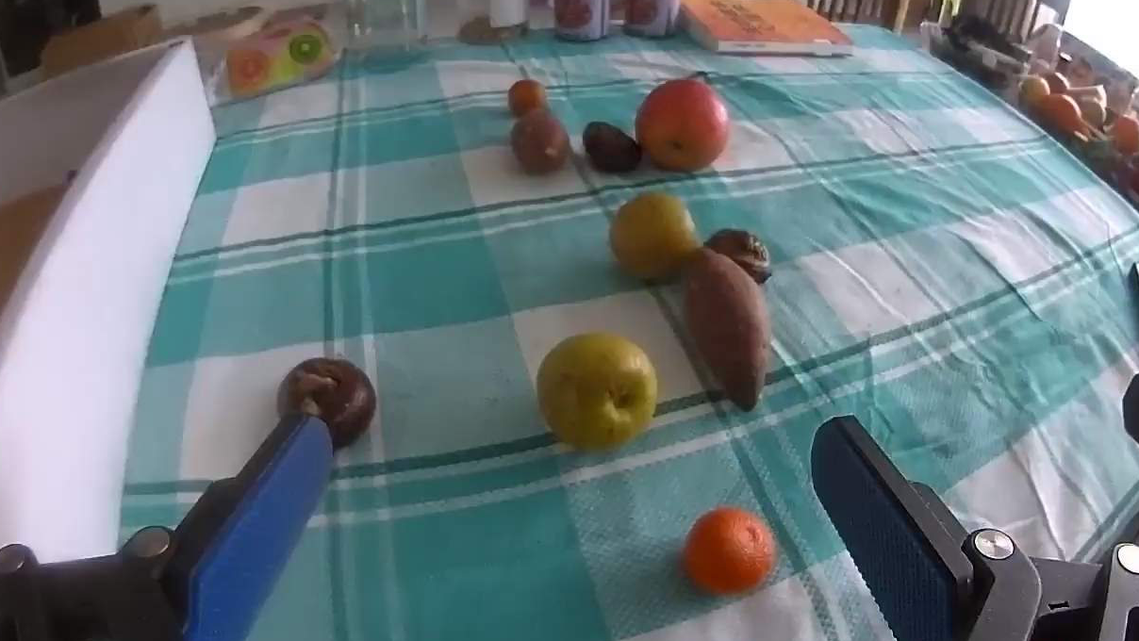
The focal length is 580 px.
Name the smaller of the two real objects: the small orange at pixel (729, 549) or the yellow fruit at pixel (599, 386). -> small orange
From where the camera sits, is the small orange at pixel (729, 549) farther or closer than the dark fruit at pixel (609, 148)? -> closer
If someone dragged the dark fruit at pixel (609, 148) to the yellow fruit at pixel (599, 386), would that drag bring the object closer to the camera or farther from it? -> closer
On screen, must the small orange at pixel (729, 549) move down or up to reach the dark fruit at pixel (609, 148)? -> up
Image-space vertical direction of the yellow fruit at pixel (599, 386) relative to the small orange at pixel (729, 549): up or down? -> up
